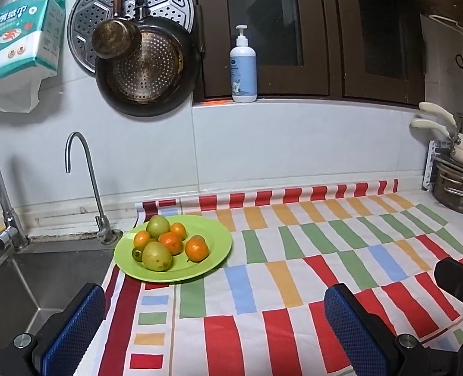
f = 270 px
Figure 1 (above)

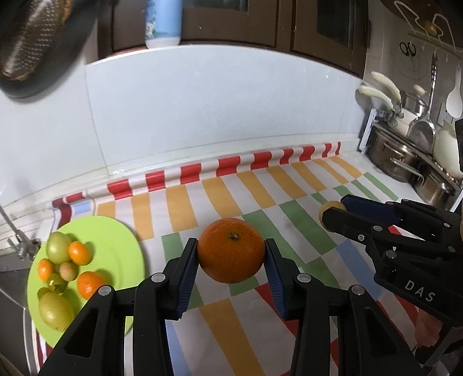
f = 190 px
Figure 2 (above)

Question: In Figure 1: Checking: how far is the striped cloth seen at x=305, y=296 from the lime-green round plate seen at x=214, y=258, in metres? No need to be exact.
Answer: 0.16

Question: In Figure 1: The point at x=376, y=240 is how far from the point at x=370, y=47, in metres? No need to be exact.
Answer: 0.56

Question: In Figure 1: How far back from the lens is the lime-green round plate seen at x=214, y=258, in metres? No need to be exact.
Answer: 0.43

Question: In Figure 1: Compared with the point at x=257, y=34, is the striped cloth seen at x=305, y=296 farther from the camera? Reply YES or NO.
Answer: NO

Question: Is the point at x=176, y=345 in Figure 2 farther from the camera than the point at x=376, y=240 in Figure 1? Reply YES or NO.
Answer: NO

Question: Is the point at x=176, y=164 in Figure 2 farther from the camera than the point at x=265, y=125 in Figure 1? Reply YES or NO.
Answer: NO

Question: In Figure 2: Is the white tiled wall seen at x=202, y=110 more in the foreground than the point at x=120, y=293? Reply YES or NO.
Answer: NO

